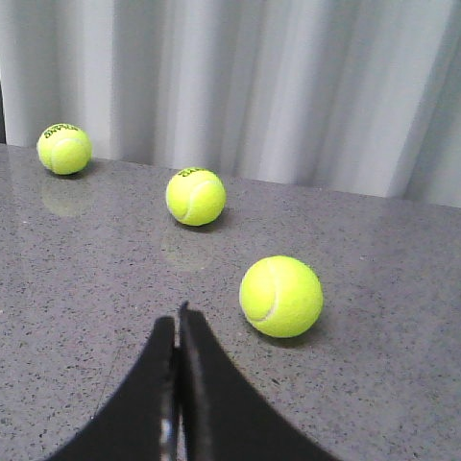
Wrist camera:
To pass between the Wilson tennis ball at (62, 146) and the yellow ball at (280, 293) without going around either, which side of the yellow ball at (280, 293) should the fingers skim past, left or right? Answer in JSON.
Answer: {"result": "left"}
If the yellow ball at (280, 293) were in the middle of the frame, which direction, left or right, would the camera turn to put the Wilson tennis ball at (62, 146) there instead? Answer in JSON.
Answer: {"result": "left"}
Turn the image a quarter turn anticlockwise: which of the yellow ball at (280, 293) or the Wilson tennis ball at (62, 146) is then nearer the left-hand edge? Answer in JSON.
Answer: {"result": "the Wilson tennis ball"}
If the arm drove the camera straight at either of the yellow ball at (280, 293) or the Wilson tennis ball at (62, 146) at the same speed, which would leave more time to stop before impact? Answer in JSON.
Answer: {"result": "the Wilson tennis ball"}
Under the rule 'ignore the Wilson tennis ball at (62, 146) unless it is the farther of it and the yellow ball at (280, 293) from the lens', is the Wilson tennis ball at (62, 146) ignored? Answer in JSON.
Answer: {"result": "no"}
